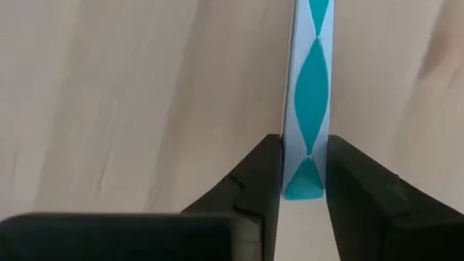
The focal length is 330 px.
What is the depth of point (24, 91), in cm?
13.5
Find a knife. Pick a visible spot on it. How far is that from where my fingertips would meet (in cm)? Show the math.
Where the fingertips would meet: pixel (308, 147), depth ~ 10.9 cm
Knife: pixel (310, 37), depth ~ 9.5 cm
Forward = object depth - fingertip depth = 9.5 - 10.9 = -1.4 cm
Right of the fingertips ~ -0.1 cm
Down from the fingertips ~ -3.4 cm
Distance = sqrt(forward**2 + right**2 + down**2) = sqrt((-1.4)**2 + (-0.1)**2 + (-3.4)**2) = 3.7 cm
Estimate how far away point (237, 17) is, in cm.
13.0
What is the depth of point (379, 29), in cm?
13.0
